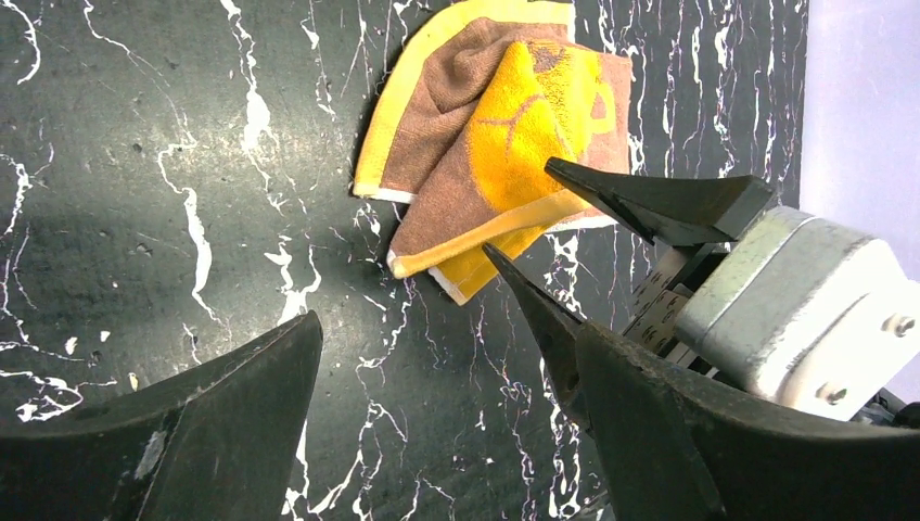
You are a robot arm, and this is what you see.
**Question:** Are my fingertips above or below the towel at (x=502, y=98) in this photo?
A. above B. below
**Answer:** B. below

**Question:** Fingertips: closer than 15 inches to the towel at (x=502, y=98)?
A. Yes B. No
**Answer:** A. Yes

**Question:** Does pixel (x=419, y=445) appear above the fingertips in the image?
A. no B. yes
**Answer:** A. no

